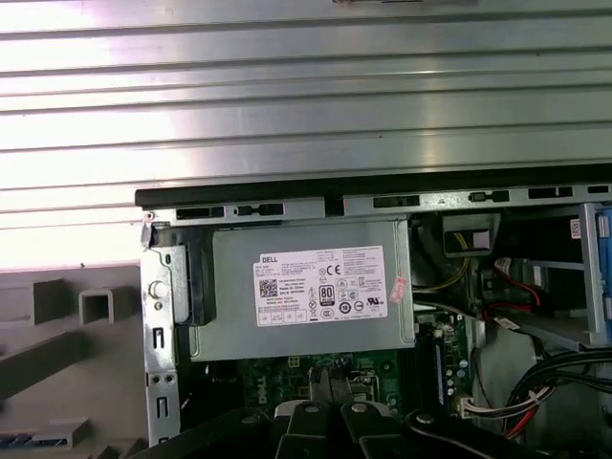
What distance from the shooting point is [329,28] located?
0.389 metres

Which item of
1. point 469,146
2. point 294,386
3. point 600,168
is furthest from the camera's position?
point 469,146

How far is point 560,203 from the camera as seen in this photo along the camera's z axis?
0.723 ft

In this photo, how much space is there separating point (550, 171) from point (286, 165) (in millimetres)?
233

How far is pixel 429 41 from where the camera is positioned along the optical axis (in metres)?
0.391

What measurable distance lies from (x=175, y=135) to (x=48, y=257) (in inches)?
6.96

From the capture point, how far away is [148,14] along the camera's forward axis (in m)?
0.385

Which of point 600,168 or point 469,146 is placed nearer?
point 600,168

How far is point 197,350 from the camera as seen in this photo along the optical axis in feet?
0.728

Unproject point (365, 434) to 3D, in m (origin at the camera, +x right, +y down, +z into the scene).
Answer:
(0.017, 0.054, 0.102)

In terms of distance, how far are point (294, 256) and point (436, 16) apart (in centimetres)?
32.7

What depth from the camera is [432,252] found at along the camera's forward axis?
1.245 ft

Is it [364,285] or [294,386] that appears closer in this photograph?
[364,285]

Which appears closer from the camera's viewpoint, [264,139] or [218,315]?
[218,315]

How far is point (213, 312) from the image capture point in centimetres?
22.2

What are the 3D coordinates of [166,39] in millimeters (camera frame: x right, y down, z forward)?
(-142, -201, 386)

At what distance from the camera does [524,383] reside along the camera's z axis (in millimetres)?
322

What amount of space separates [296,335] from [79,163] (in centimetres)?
30.2

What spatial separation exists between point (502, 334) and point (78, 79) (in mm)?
504

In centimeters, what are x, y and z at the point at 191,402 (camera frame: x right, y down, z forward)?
(-7.2, 10.7, 24.1)

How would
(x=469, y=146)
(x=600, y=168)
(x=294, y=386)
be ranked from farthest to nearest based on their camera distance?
(x=469, y=146) > (x=294, y=386) > (x=600, y=168)

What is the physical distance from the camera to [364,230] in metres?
0.225

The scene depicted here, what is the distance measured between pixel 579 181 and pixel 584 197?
10 millimetres
